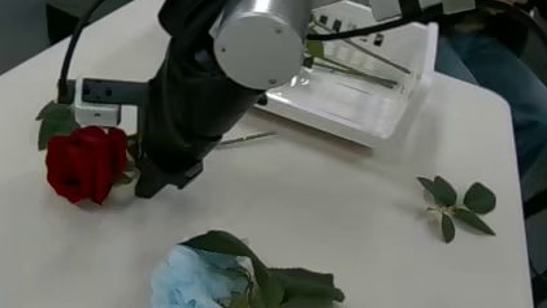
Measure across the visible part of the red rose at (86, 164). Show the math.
Physical span: about 7.9 cm
Endpoints: (45, 162), (123, 166)
Span in pixels = sqrt((123 - 45)^2 + (166 - 162)^2) = 78 px
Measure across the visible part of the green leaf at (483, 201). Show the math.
Physical span: about 3.8 cm
Endpoints: (468, 192), (493, 208)
Span in pixels = sqrt((493 - 468)^2 + (208 - 192)^2) = 30 px
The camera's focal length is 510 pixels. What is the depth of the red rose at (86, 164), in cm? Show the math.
Distance from the camera = focal length * physical span / span in pixels = 510 * 7.9 / 78 = 51.7 cm
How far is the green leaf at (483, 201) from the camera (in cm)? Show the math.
Distance from the camera = focal length * physical span / span in pixels = 510 * 3.8 / 30 = 64.6 cm
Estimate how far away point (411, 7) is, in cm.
36.4
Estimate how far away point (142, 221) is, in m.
0.542
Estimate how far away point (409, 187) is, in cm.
68.0
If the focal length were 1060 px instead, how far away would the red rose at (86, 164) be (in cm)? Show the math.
Distance from the camera = focal length * physical span / span in pixels = 1060 * 7.9 / 78 = 107.4 cm
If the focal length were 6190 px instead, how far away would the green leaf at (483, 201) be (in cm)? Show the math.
Distance from the camera = focal length * physical span / span in pixels = 6190 * 3.8 / 30 = 784.1 cm
